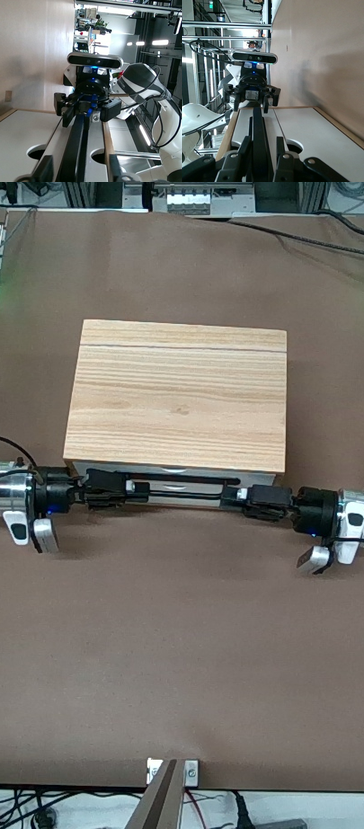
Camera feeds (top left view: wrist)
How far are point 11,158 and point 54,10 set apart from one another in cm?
64.4

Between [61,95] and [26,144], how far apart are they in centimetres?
11.3

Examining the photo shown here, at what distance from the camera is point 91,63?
33.7 cm

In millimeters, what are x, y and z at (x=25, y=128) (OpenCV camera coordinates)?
(-111, 63, 306)

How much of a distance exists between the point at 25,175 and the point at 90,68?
0.823ft

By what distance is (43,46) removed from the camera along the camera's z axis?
0.607 meters

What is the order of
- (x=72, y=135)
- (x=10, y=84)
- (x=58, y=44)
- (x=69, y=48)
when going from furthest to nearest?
(x=69, y=48), (x=58, y=44), (x=10, y=84), (x=72, y=135)

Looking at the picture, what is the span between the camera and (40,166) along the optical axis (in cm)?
13.7

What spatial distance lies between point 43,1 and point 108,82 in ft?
1.239

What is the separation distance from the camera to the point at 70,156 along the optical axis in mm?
166

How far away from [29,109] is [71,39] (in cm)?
96.3

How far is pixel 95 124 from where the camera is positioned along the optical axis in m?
0.340

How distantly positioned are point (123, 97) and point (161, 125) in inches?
7.42

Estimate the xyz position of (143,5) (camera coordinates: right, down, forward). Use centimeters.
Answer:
(36.7, -59.4, 126.2)

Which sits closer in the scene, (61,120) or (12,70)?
(61,120)

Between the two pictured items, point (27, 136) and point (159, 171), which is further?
point (159, 171)

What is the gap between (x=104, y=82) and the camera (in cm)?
35.0

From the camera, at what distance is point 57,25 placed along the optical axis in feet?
2.591

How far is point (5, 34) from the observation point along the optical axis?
13.71 inches

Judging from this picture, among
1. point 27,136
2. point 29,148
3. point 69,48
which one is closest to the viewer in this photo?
point 29,148

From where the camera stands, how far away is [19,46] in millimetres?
419

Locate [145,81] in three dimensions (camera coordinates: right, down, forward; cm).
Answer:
(14.7, -2.5, 48.4)

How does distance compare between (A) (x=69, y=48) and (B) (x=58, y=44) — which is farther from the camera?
(A) (x=69, y=48)
